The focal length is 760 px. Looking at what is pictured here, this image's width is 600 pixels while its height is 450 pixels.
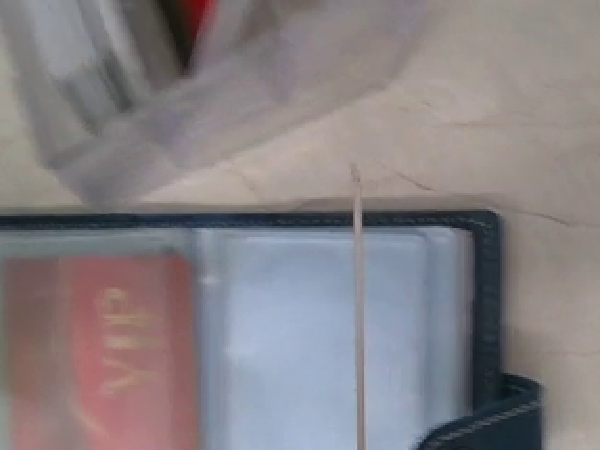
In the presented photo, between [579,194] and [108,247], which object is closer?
[579,194]

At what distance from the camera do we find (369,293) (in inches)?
7.85

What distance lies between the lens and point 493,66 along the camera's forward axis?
0.192 m

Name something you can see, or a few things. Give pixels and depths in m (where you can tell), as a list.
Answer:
- thin pale credit card [357, 334]
- red credit card [102, 399]: 0.215 m

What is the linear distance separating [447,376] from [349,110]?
75mm

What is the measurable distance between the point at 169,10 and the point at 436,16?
68 millimetres

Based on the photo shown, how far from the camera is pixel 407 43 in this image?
0.199 m

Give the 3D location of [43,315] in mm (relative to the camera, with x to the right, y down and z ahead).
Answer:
(-75, 27, 225)

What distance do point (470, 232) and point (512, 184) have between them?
0.053 ft

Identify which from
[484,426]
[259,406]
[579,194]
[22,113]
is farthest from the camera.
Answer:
[22,113]

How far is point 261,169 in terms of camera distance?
0.209 metres

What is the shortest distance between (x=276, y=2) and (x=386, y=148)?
5.2 cm

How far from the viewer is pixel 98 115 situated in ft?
0.576

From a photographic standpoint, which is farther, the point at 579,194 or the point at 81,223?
the point at 81,223

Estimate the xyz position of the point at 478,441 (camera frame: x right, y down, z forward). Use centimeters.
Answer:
(3.9, 4.8, 16.1)

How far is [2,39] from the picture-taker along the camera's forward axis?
23.2 centimetres

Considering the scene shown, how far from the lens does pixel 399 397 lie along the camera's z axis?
0.644 ft

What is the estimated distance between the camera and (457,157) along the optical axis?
19.4 centimetres
